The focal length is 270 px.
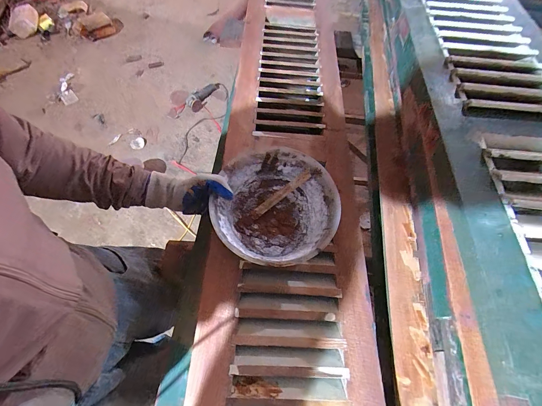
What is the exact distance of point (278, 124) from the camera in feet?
2.15

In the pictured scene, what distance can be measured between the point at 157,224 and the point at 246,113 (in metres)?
0.96

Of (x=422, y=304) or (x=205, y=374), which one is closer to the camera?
(x=205, y=374)

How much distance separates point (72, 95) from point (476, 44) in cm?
215.4

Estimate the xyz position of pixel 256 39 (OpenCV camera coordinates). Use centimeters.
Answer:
(-4.3, -48.3, 80.2)

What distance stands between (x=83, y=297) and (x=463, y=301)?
0.47 meters

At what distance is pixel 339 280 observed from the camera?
48.0 centimetres

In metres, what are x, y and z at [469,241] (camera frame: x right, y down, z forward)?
(0.245, 0.047, 0.336)

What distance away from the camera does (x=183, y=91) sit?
5.841 ft

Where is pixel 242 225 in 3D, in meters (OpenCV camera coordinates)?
(-0.051, 0.041, 0.489)

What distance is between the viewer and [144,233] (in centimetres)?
137.7

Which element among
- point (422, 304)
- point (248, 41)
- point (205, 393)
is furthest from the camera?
point (248, 41)

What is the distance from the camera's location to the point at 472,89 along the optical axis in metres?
0.47

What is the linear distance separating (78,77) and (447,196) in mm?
2323

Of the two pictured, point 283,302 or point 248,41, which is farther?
point 248,41

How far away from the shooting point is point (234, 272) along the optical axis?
1.541ft

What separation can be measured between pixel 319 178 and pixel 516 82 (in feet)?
1.28

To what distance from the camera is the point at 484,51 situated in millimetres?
542

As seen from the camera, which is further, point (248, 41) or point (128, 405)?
point (248, 41)

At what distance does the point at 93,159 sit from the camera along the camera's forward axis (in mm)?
394

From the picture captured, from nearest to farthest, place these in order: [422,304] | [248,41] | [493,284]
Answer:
[493,284], [422,304], [248,41]

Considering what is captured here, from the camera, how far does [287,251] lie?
47.8cm

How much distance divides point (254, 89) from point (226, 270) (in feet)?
1.55
